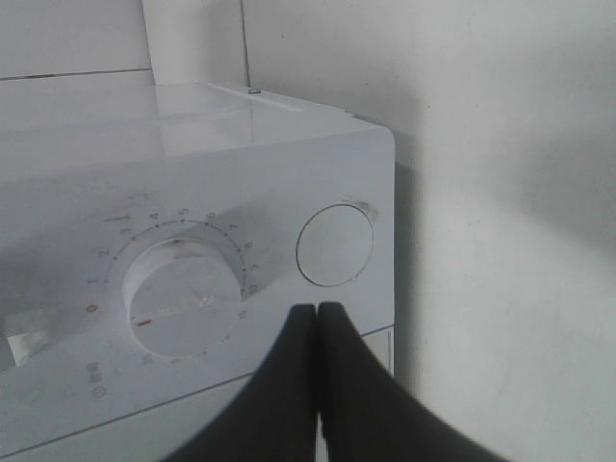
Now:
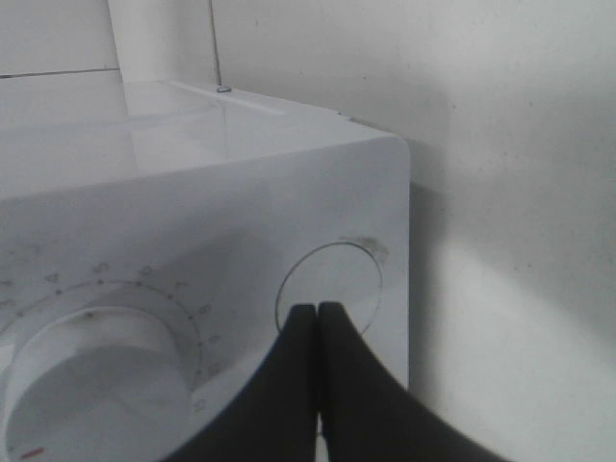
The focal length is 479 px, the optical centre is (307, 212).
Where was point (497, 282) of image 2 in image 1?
[456, 234]
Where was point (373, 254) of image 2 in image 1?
[367, 214]
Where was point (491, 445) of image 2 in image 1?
[452, 356]
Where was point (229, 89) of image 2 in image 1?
[259, 91]
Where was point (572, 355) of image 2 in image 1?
[501, 280]
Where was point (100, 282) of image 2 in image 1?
[182, 221]
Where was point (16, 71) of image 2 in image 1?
[58, 71]
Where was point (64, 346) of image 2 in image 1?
[163, 258]
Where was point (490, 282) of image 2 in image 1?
[452, 235]
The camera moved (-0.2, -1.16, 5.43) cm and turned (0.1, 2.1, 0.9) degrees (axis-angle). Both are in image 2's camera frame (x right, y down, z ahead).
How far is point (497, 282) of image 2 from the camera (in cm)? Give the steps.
Same point in image 1: (456, 234)
Lens distortion: small
With the camera's turn undone = (456, 234) rotated by (-0.1, -2.1, -0.9) degrees = (437, 232)
Shift in x = 437 - 497 = -60 px
Pixels from centre = 437 - 307 = 130 px
Depth = (focal length * move right - pixels from centre * move ahead) / shift = (479 * (-0.2) - 130 * 5.43) / (-60) = (-95.8 - 705.9) / (-60) = -801.7 / (-60) = 13.4 cm
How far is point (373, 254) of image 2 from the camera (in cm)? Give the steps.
Same point in image 1: (367, 214)
Lens distortion: small
With the camera's turn undone = (367, 214) rotated by (-0.1, -2.1, -0.9) degrees = (349, 214)
Shift in y = 214 - 254 = -40 px
Pixels from centre = 214 - 212 = 2 px
Depth = (focal length * move down - pixels from centre * move ahead) / shift = (479 * (-1.16) - 2 * 5.43) / (-40) = (-555.64 - 10.86) / (-40) = -566.5 / (-40) = 14.2 cm
